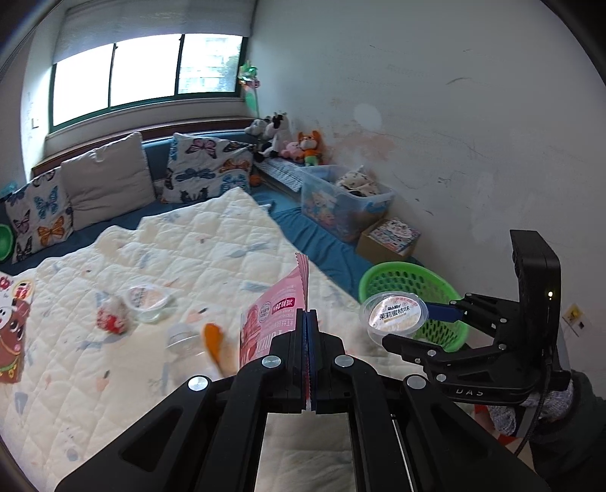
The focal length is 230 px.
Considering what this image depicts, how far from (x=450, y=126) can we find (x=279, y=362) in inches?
43.24

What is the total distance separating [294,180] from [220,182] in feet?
1.531

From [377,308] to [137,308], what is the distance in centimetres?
30.3

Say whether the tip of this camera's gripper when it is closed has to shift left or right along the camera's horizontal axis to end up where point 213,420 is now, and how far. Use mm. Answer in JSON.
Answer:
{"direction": "left", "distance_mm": 28}

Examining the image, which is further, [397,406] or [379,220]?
[379,220]

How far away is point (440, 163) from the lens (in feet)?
2.759

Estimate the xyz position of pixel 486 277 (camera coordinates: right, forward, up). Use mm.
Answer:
(823, 801, -89)

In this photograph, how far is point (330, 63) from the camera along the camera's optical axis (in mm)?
1060

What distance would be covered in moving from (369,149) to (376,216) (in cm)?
38.8

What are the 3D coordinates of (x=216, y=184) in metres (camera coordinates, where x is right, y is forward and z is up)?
(-0.533, 1.329, 0.454)

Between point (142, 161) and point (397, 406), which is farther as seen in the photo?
point (142, 161)

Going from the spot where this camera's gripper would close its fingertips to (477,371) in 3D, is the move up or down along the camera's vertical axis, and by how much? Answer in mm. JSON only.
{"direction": "down", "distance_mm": 42}

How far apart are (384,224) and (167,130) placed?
169.6 centimetres

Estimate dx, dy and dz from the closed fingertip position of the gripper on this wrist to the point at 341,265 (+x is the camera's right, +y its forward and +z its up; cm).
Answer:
(15.9, 81.7, 0.4)

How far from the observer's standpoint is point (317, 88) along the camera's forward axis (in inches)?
48.16

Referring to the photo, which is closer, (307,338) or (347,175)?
(307,338)

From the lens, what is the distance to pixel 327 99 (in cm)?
120.1

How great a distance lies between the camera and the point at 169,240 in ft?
1.416

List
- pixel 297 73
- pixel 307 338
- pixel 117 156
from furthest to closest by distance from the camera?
pixel 297 73 > pixel 117 156 > pixel 307 338

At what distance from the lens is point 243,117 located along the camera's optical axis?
6.202ft

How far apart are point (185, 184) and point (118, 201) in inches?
17.79

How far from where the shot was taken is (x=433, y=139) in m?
0.823

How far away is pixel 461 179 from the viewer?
31.07 inches

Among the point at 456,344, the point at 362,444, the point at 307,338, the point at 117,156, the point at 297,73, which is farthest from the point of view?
the point at 297,73

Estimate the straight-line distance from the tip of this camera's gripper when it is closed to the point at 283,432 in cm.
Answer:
17.2

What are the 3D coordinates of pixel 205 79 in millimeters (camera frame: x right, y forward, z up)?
(-967, 1678, 1782)

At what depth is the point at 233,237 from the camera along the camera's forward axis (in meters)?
0.475
